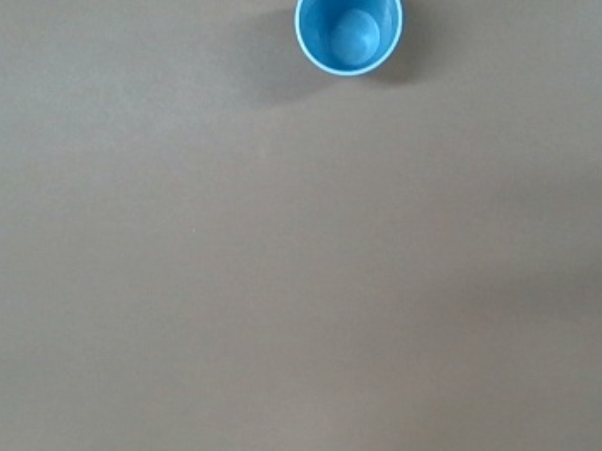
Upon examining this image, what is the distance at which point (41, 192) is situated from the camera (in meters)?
0.64

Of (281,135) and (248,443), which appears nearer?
(281,135)

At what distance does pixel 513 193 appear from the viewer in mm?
594

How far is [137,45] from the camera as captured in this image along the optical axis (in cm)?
60.7

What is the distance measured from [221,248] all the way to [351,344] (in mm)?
153

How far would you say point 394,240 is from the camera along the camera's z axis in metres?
0.61

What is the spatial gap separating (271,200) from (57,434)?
1.074ft

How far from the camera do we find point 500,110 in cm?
58.4

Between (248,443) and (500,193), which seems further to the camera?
(248,443)

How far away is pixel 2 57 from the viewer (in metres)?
0.62

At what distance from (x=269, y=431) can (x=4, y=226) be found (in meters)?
0.32

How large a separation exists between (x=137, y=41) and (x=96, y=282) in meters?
0.23

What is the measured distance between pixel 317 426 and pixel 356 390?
0.06 metres

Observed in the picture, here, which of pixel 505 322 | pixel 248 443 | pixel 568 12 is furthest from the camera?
pixel 248 443

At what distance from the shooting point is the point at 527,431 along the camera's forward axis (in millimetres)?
625

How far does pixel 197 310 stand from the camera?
0.64m

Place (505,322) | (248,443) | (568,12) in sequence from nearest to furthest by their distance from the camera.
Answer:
1. (568,12)
2. (505,322)
3. (248,443)

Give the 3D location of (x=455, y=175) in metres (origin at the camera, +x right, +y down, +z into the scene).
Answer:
(0.140, -0.045, 0.596)

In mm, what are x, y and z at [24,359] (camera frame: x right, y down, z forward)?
(-273, 134, 663)

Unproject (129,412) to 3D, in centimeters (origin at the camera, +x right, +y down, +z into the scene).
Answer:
(-17.1, 18.8, 66.2)

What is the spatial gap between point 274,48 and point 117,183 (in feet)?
0.62

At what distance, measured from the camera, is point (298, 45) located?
0.59 metres
